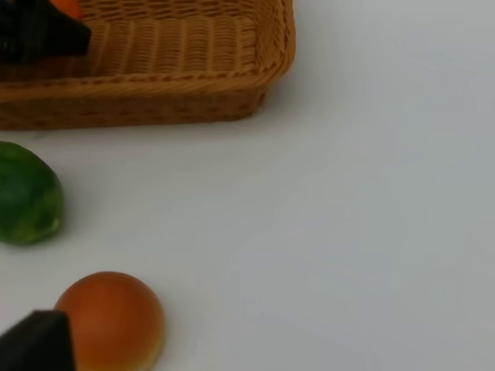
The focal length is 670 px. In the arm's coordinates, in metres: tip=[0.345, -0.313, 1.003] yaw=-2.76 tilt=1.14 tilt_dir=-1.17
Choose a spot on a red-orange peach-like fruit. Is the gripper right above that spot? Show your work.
Red-orange peach-like fruit: pixel (111, 328)
Where the gripper would land: below the picture
Offset right in the picture ≈ -0.106 m
Offset up in the picture ≈ 0.131 m
Picture right, in the arm's axes = (cos(yaw), sin(yaw)) = (cos(-2.76), sin(-2.76)) = (-0.928, -0.372)
Picture up, in the arm's axes = (-sin(yaw), cos(yaw)) = (0.372, -0.928)
Move = offset right × picture right + offset up × picture up = -0.106 × (-0.928, -0.372) + 0.131 × (0.372, -0.928) = (0.147, -0.082) m
Target = tip + move = (0.345, -0.313) + (0.147, -0.082) = (0.492, -0.395) m
Length of the move = √(0.147² + (-0.082)²) = 0.168 m
Lined up (within 0.02 m)? 0.168 ≥ 0.02, so no
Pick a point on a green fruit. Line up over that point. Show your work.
Green fruit: pixel (6, 193)
Where the gripper would land: below the picture
Offset right in the picture ≈ -0.189 m
Offset up in the picture ≈ 0.230 m
Picture right, in the arm's axes = (cos(yaw), sin(yaw)) = (cos(-2.76), sin(-2.76)) = (-0.928, -0.372)
Picture up, in the arm's axes = (-sin(yaw), cos(yaw)) = (0.372, -0.928)
Move = offset right × picture right + offset up × picture up = -0.189 × (-0.928, -0.372) + 0.230 × (0.372, -0.928) = (0.261, -0.143) m
Target = tip + move = (0.345, -0.313) + (0.261, -0.143) = (0.606, -0.456) m
Length of the move = √(0.261² + (-0.143)²) = 0.298 m
Lined up before moving (within 0.02 m)? 0.298 ≥ 0.02, so no
